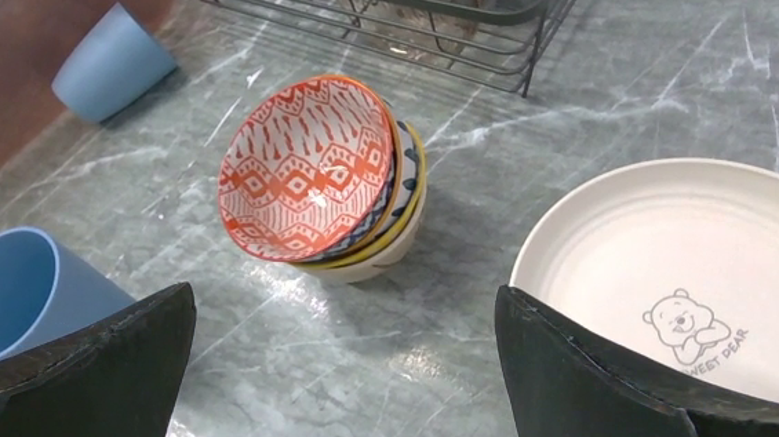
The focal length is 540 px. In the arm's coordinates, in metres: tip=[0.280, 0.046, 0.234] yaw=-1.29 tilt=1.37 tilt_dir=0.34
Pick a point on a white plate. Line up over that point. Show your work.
White plate: pixel (663, 255)
Where the gripper would land: (454, 423)
Error right in the image ≈ 0.136 m
Error up in the image ≈ 0.087 m
Image right, in the arm's axes = (cos(yaw), sin(yaw)) = (cos(-1.29), sin(-1.29)) = (0.277, -0.961)
Image up, in the arm's axes = (-sin(yaw), cos(yaw)) = (0.961, 0.277)
Move = error right × image right + error up × image up = 0.136 × (0.277, -0.961) + 0.087 × (0.961, 0.277) = (0.121, -0.107) m
Target = tip + move = (0.280, 0.046) + (0.121, -0.107) = (0.401, -0.061) m
Length of the move = √(0.121² + (-0.107)²) = 0.162 m
Lined up before moving (within 0.02 m)? 0.162 ≥ 0.02, so no
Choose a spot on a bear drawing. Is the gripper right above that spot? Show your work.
Bear drawing: pixel (685, 324)
Where the gripper would land: (454, 423)
Error right in the image ≈ 0.138 m
Error up in the image ≈ 0.045 m
Image right, in the arm's axes = (cos(yaw), sin(yaw)) = (cos(-1.29), sin(-1.29)) = (0.277, -0.961)
Image up, in the arm's axes = (-sin(yaw), cos(yaw)) = (0.961, 0.277)
Move = error right × image right + error up × image up = 0.138 × (0.277, -0.961) + 0.045 × (0.961, 0.277) = (0.081, -0.120) m
Target = tip + move = (0.280, 0.046) + (0.081, -0.120) = (0.361, -0.074) m
Length of the move = √(0.081² + (-0.120)²) = 0.145 m
Lined up (within 0.02 m)? 0.145 ≥ 0.02, so no
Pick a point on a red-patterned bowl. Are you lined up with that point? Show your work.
Red-patterned bowl: pixel (305, 164)
Where the gripper would land: (454, 423)
Error right in the image ≈ -0.079 m
Error up in the image ≈ 0.160 m
Image right, in the arm's axes = (cos(yaw), sin(yaw)) = (cos(-1.29), sin(-1.29)) = (0.277, -0.961)
Image up, in the arm's axes = (-sin(yaw), cos(yaw)) = (0.961, 0.277)
Move = error right × image right + error up × image up = -0.079 × (0.277, -0.961) + 0.160 × (0.961, 0.277) = (0.132, 0.120) m
Target = tip + move = (0.280, 0.046) + (0.132, 0.120) = (0.412, 0.166) m
Length of the move = √(0.132² + 0.120²) = 0.178 m
Lined up (within 0.02 m)? 0.178 ≥ 0.02, so no
